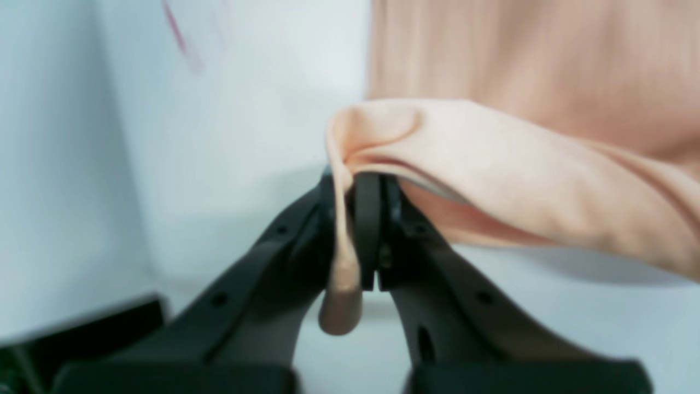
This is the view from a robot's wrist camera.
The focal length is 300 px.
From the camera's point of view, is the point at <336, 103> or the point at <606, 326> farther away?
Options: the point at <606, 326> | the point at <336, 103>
the point at <336, 103>
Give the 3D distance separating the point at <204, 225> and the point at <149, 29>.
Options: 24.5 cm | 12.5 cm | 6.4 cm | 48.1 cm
24.5 cm
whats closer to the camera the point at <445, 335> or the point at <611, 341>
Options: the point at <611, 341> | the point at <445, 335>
the point at <445, 335>
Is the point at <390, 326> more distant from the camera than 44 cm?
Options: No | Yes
No
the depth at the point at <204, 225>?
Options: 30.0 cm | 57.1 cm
30.0 cm
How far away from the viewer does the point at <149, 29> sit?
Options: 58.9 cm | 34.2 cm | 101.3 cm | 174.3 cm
34.2 cm
